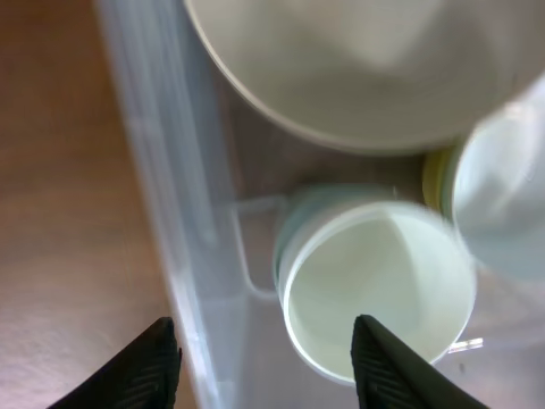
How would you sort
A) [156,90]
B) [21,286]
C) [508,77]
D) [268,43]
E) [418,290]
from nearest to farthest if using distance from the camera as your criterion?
[418,290], [508,77], [268,43], [156,90], [21,286]

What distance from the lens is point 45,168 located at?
252 mm

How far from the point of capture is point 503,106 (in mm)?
182

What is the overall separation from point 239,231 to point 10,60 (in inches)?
7.37

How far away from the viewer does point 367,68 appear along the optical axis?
234mm

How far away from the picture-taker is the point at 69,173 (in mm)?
254

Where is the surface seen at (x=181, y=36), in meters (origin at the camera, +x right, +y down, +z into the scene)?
(-0.060, -0.109, 0.239)

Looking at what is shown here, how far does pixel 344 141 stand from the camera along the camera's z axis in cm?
18.7

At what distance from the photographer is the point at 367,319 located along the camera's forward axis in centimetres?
9.0

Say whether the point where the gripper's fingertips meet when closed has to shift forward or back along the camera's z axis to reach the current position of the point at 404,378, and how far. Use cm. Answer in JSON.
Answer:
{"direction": "back", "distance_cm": 3.2}

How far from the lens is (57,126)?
246 mm

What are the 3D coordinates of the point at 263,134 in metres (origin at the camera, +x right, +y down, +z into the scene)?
(-0.006, -0.048, 0.256)

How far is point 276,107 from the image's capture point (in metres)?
0.189

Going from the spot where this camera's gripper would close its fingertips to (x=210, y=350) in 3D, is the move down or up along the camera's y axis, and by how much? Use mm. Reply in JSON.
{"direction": "down", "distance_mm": 82}

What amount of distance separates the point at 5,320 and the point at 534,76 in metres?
0.378

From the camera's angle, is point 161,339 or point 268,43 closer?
point 161,339

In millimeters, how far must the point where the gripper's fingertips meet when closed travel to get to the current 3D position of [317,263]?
113

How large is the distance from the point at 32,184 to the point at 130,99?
0.302 feet

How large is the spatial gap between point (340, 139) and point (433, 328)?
0.097m

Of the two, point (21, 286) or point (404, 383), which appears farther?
point (21, 286)

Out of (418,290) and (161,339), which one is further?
(418,290)

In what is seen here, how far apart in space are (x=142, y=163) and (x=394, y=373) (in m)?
0.228

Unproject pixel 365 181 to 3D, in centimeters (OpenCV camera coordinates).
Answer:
(6.7, -1.7, 26.8)

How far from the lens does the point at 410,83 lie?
0.225 metres

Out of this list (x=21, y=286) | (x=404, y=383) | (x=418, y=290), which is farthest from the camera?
(x=21, y=286)

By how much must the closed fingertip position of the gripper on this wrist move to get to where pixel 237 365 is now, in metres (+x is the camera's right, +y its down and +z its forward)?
(-0.026, 0.096, 0.201)

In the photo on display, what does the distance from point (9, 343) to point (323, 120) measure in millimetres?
288
